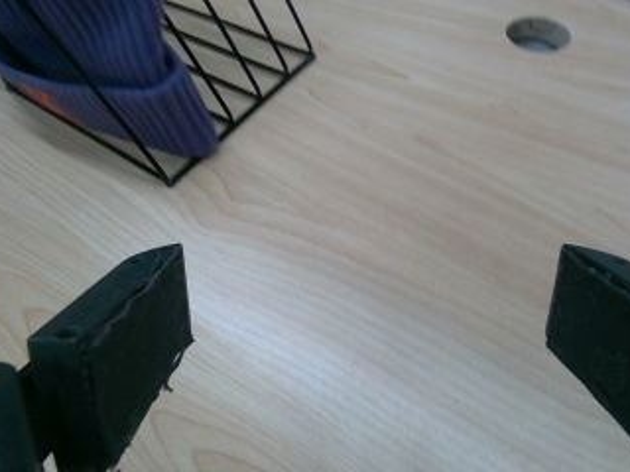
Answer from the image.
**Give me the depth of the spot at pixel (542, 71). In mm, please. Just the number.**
312

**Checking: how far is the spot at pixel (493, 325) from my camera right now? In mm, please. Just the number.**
209

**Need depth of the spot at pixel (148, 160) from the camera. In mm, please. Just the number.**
268

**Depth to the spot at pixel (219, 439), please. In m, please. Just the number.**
0.191

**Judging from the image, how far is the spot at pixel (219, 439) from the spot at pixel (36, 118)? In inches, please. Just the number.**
11.0

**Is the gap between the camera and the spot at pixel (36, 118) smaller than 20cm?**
No.

